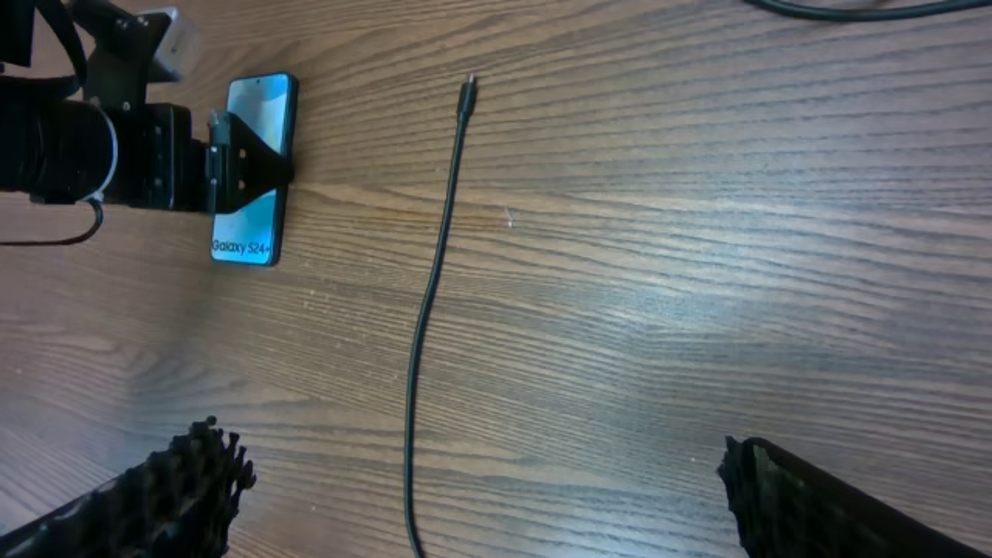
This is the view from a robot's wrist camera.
The phone is positioned to the gripper's left.
